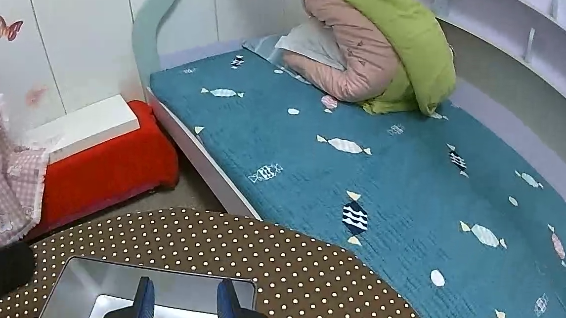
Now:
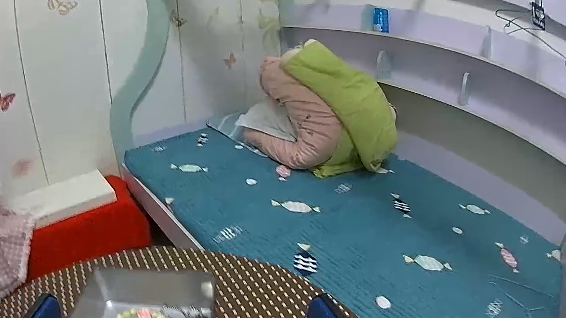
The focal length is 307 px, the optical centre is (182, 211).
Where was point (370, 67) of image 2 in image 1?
[426, 0]
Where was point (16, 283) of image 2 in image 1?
[29, 224]
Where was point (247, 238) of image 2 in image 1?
[288, 179]
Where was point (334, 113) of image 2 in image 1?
[389, 43]
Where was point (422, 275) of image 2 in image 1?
[477, 250]
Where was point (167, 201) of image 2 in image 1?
[197, 130]
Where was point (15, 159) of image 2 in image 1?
[27, 88]
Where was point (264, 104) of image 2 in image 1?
[308, 26]
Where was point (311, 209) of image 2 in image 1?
[361, 150]
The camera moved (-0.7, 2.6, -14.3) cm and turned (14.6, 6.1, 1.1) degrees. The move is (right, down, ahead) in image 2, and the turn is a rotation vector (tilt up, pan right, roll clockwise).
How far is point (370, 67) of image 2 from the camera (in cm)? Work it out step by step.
In image 1: (426, 0)
Lens distortion: too large to triangulate
Depth by eye ≈ 120.8 cm
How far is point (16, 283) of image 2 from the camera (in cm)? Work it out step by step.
In image 1: (29, 224)
Lens distortion: too large to triangulate
Depth by eye ≈ 107.2 cm
